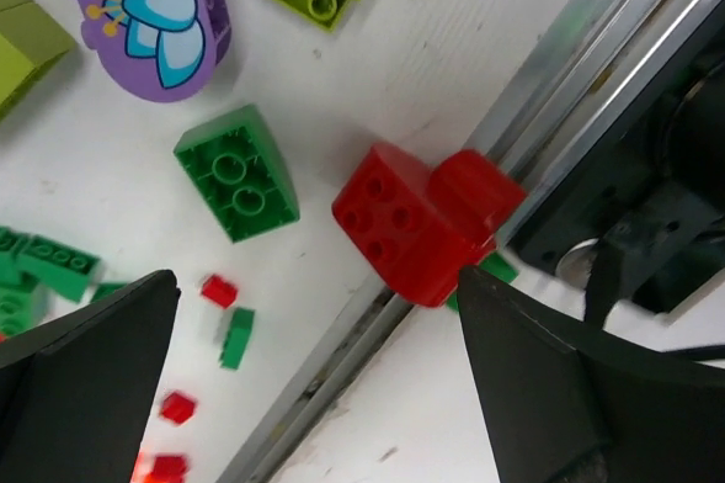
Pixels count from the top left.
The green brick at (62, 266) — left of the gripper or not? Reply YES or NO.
YES
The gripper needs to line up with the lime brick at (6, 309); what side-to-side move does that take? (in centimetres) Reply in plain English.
The off-center distance of the lime brick at (6, 309) from the gripper centerline is 15.0 centimetres to the left.
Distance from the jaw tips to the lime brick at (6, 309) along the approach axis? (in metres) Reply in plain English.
Measured along the approach axis, the fingertips are short of the lime brick at (6, 309) by 0.032 metres.
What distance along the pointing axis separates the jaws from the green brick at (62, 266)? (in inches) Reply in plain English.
Projected onto the approach axis, the distance from the fingertips to the green brick at (62, 266) comes to 1.8 inches.
